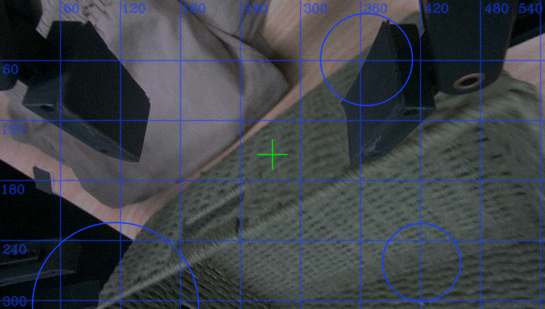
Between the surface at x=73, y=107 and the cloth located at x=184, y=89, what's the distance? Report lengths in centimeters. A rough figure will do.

15 centimeters.

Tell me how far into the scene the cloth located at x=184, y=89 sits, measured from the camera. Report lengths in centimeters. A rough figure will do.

22 centimeters.

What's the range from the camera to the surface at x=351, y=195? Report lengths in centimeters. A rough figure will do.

29 centimeters.

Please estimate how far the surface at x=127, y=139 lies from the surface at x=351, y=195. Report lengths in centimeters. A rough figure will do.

24 centimeters.

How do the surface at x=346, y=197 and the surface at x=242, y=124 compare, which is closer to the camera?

The surface at x=242, y=124.

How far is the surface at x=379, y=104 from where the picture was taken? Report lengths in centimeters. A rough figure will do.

8 centimeters.

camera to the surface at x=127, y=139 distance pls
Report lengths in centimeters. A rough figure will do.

9 centimeters.

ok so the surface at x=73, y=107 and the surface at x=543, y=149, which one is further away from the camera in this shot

The surface at x=543, y=149.

